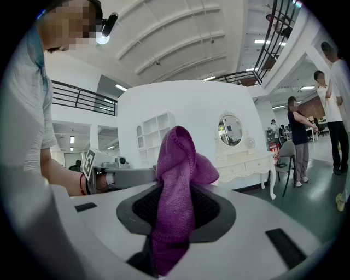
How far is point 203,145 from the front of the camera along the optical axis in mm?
1546

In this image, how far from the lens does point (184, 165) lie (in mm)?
98

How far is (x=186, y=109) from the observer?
1692 millimetres

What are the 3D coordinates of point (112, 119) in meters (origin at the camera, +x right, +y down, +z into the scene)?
(-2.401, -0.819, 2.586)

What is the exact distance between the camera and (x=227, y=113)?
134.6 centimetres

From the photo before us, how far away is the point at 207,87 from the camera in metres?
1.524

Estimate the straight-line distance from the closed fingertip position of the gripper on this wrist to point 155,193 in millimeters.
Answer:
33

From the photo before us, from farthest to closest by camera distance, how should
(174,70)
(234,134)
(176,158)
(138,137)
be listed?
(174,70), (138,137), (234,134), (176,158)

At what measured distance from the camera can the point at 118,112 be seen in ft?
8.998

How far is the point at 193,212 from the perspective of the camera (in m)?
0.074

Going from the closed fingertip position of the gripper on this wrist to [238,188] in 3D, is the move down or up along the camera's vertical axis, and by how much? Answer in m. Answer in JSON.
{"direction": "down", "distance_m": 0.878}

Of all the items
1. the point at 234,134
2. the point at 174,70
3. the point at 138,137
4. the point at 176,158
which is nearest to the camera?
the point at 176,158

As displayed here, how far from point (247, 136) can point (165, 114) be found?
1.609 metres

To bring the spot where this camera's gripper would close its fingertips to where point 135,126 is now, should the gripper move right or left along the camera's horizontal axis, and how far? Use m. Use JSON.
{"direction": "left", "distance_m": 1.018}

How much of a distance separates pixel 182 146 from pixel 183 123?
166.7cm

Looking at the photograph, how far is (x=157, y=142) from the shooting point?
172.5cm

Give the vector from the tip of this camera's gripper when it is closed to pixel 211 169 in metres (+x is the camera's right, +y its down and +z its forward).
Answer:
(0.056, -0.013, 0.001)

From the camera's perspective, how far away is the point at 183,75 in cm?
459.3

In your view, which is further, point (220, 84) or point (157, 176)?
point (220, 84)

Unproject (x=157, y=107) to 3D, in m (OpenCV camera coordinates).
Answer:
(-0.491, -0.847, 1.983)

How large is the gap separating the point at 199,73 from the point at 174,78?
1677 mm

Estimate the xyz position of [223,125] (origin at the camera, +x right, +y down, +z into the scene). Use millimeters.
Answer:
(889, -288, 1417)

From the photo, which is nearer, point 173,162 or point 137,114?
point 173,162

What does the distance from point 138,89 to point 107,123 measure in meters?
1.599

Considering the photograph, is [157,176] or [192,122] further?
[192,122]

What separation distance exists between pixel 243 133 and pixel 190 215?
1.683 metres

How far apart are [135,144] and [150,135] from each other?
2.470ft
